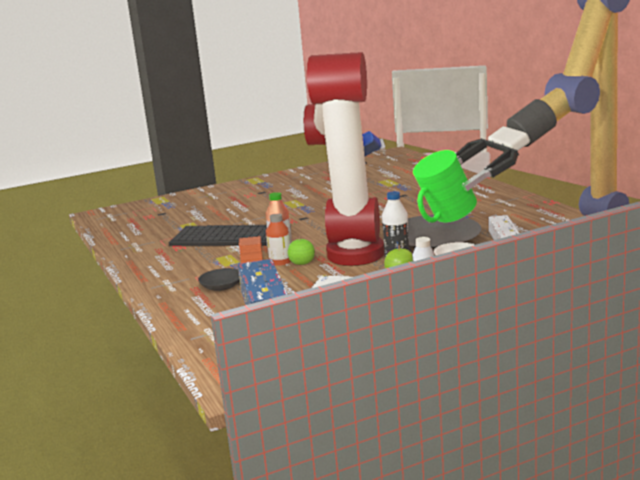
viewer distance to the bowl at pixel x=219, y=279 = 2.01 m
camera depth of the bottle at pixel x=278, y=240 = 2.05 m
Distance (the bottle at pixel x=278, y=240, the cube at pixel x=250, y=249) = 0.08 m
farther target (the spot at pixel x=480, y=201, the spot at pixel x=271, y=218) = the spot at pixel x=480, y=201
the cube at pixel x=250, y=249 distance from lens = 2.08 m
the spot at pixel x=635, y=30 / the bowl at pixel x=219, y=279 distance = 3.13 m
point-to-point distance the spot at pixel x=461, y=241–the spot at pixel x=480, y=201 = 0.37 m
nearer to lens (the spot at pixel x=635, y=30 / the spot at pixel x=613, y=136) = the spot at pixel x=613, y=136
